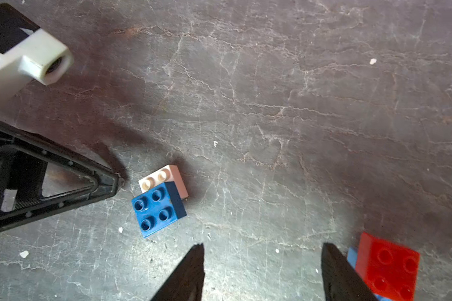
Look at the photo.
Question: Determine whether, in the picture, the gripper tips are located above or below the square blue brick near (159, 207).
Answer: below

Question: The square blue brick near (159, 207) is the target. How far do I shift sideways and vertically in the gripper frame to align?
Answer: 8.5 cm left / 4.7 cm down

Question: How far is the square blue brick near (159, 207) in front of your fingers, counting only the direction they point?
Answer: approx. 7.7 cm

